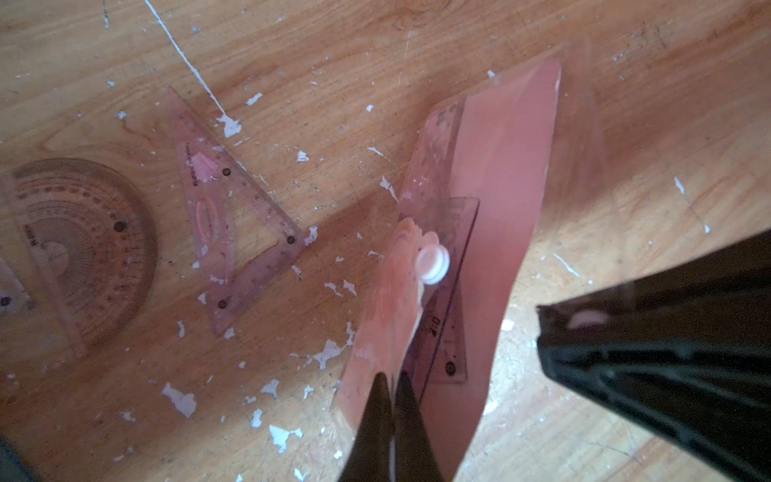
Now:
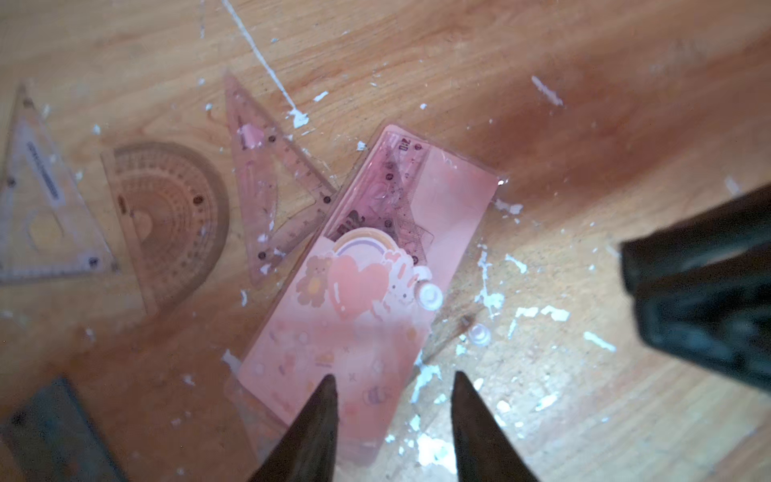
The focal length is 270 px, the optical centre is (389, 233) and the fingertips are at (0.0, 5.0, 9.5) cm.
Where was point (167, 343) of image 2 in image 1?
[100, 381]
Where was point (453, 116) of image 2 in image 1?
[403, 118]
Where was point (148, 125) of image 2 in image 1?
[51, 140]
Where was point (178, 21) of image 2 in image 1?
[75, 7]
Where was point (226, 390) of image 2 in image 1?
[169, 423]
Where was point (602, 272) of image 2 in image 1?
[548, 279]
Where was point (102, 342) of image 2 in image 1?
[27, 386]
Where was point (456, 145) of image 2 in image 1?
[405, 152]
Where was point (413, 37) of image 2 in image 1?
[357, 24]
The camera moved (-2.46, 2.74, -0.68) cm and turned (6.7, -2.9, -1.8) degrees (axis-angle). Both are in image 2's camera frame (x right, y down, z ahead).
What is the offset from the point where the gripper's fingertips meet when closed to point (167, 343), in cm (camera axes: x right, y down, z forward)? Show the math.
In image 1: (100, 381)
Lens distortion: small
With the camera's turn undone = (100, 381) rotated by (-6.7, 2.9, 1.8) degrees = (104, 406)
Parallax in x = 104 − 167 = -63 px
Pixels from centre = 104 − 389 = -285 px
Depth = (focal length × move right − pixels from centre × move ahead) ÷ parallax = (270 × (-2.46) − (-285) × (-0.68)) ÷ (-63) = (-664.2 − 193.8) ÷ (-63) = -858 ÷ (-63) = 13.6 cm
Right of the camera ≈ -11.2 cm
Down from the camera ≈ 5.2 cm
From the fingertips = (right, down, depth) − fingertips = (-11.2, 5.2, 13.6) − (0.0, 5.0, 9.5) = (-11.2, 0.2, 4.1) cm
Would the fingertips close on that exact spot? no
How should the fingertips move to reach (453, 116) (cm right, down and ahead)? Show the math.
In image 1: (403, 118)
Lens distortion: small
With the camera's turn undone = (403, 118) rotated by (-6.7, 2.9, 1.8) degrees = (419, 154)
Parallax in y = 154 − 116 = 38 px
Pixels from centre = 154 − 233 = -79 px
Depth = (focal length × move down − pixels from centre × move ahead) ÷ parallax = (270 × 2.74 − (-79) × (-0.68)) ÷ 38 = (739.8 − 53.72) ÷ 38 = 686.08 ÷ 38 = 18.1 cm
Right of the camera ≈ 4.3 cm
Down from the camera ≈ -7.3 cm
From the fingertips = (right, down, depth) − fingertips = (4.3, -7.3, 18.1) − (0.0, 5.0, 9.5) = (4.3, -12.3, 8.6) cm
Would the fingertips close on that exact spot? no
